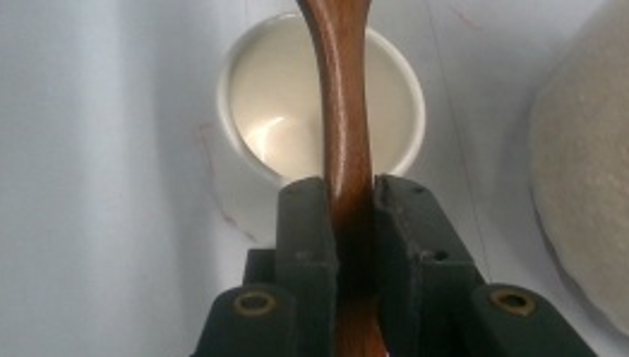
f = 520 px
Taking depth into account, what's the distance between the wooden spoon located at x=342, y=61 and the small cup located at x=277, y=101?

About 10.1cm

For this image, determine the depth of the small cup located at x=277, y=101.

About 20.2cm

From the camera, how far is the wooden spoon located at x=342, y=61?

About 10.3cm

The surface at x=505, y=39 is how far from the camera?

About 26.9cm

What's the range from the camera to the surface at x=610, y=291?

About 18.8cm

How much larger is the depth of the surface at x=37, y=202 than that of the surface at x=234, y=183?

About 2.6cm

